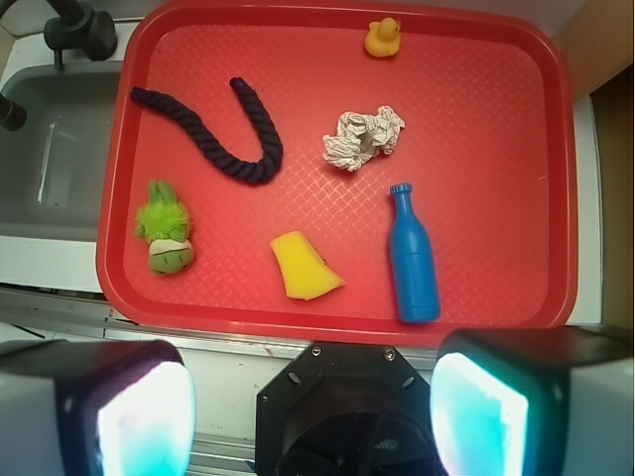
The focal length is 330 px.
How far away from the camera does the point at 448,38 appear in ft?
1.00

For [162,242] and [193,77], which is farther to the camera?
[193,77]

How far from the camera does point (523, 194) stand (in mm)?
291

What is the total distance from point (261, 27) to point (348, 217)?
207mm

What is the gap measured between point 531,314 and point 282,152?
0.875ft

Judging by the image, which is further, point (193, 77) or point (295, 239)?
point (193, 77)

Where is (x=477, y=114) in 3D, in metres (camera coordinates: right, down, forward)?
(0.165, -0.121, 0.298)

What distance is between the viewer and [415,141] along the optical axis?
11.71 inches

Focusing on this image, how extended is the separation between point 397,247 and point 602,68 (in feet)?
0.82

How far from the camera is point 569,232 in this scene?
0.28 m

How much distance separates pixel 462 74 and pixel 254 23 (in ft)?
0.68

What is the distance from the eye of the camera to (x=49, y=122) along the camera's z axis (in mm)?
329

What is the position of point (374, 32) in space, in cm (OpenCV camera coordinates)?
(6.8, -19.6, 29.5)

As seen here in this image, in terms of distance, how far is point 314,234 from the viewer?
29.3 cm

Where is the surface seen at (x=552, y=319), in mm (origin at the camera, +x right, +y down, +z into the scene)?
(220, 68, 272)

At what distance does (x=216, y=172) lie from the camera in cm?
30.0

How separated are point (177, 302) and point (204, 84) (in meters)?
0.21

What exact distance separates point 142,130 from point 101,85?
77 mm

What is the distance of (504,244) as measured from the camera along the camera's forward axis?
287mm

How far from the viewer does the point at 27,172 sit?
324 millimetres
